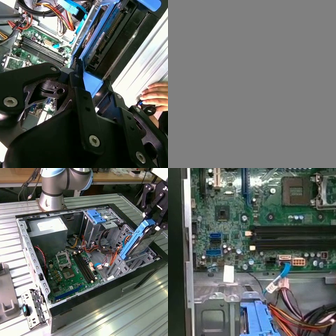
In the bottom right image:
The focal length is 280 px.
- Not the pixel distance, the real one: how far is the point at x=229, y=184 from the point at x=285, y=232 in cm?
- 10.9 cm
- Find the depth of the point at x=285, y=232. [cm]
- 41.4 cm
- Straight-line distance, the point at x=230, y=247 to the point at x=259, y=248 in cm?
- 4.3 cm
- Measure the straight-line distance from the point at x=213, y=307 to the point at x=221, y=305. [cm]
- 1.3 cm
- Does the point at x=259, y=248 lie beyond 80 cm of the camera? Answer yes or no.
- No
- Estimate the distance between the camera and the point at x=221, y=305. [cm]
- 42.3 cm
- depth from camera for the point at x=229, y=184
[cm]
- 40.9 cm
